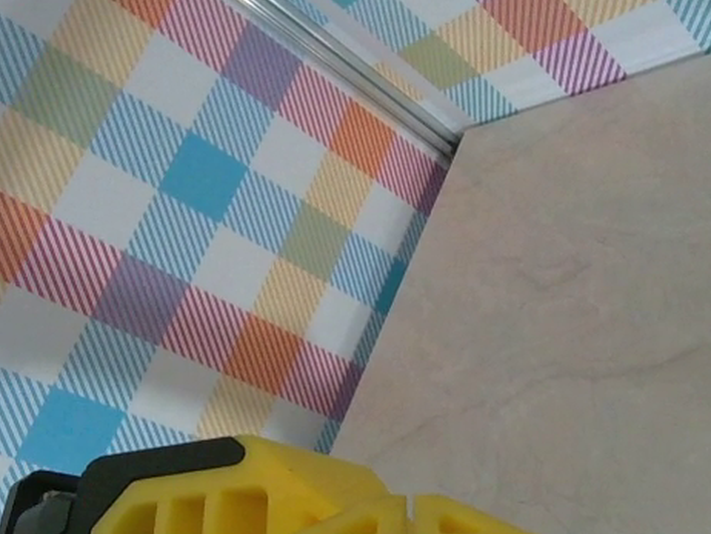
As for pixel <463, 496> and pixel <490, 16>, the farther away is pixel <490, 16>.
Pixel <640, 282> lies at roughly 52.3 cm from the camera.
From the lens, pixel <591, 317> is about 54.9 cm away.
